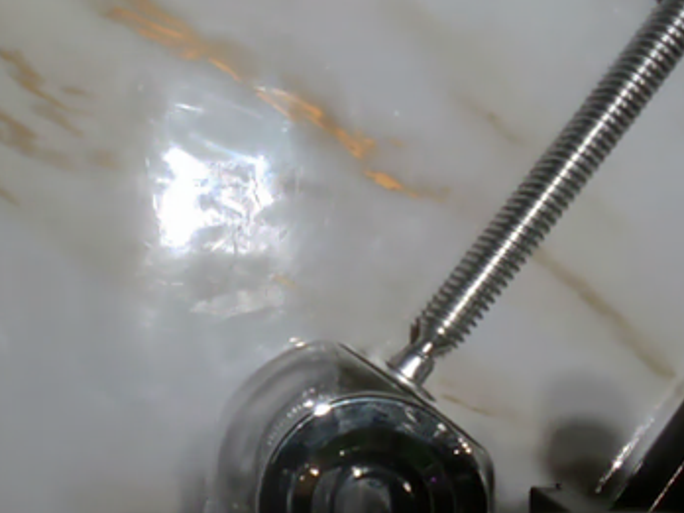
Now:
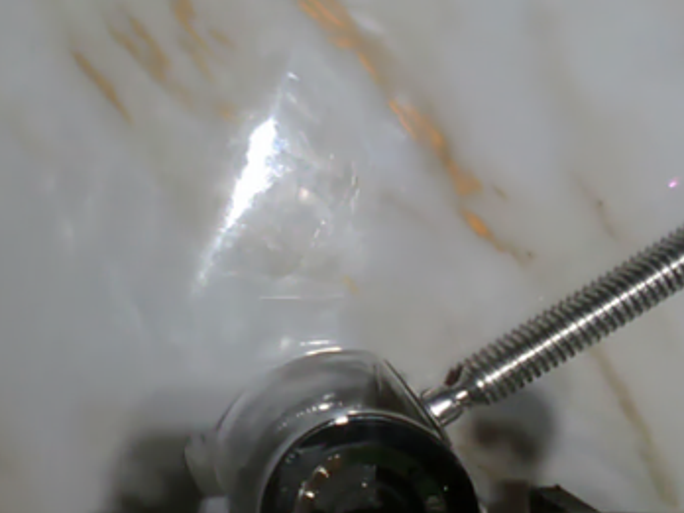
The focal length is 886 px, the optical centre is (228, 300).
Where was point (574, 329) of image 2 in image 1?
[509, 245]
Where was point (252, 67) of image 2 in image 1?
[116, 108]
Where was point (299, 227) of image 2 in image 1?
[217, 242]
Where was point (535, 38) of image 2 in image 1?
out of view
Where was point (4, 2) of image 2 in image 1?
out of view
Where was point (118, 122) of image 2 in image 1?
[6, 207]
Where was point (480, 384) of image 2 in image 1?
[441, 330]
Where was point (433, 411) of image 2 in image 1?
[405, 374]
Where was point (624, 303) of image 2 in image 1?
[547, 203]
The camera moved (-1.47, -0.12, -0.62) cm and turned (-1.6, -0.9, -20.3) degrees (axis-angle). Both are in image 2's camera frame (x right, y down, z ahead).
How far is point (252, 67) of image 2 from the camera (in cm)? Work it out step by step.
Same point in image 1: (116, 108)
Lens distortion: small
Without the rotation = (116, 108) rotated by (1.6, 0.9, 20.3) degrees = (207, 58)
Parallax in x = 207 - 252 = -45 px
Pixels from centre = 207 - 228 = -21 px
Depth = (focal length * move right - pixels from centre * move ahead) / parallax = (886 * (-1.47) - (-21) * (-0.62)) / (-45) = (-1302.42 - 13.02) / (-45) = -1315.44 / (-45) = 29.2 cm
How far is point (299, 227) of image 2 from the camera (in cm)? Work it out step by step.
Same point in image 1: (217, 242)
Lens distortion: small
Without the rotation = (217, 242) rotated by (1.6, 0.9, 20.3) degrees = (256, 220)
Parallax in x = 256 - 299 = -43 px
Pixels from centre = 256 - 228 = 28 px
Depth = (focal length * move right - pixels from centre * move ahead) / parallax = (886 * (-1.47) - 28 * (-0.62)) / (-43) = (-1302.42 - (-17.36)) / (-43) = -1285.06 / (-43) = 29.9 cm
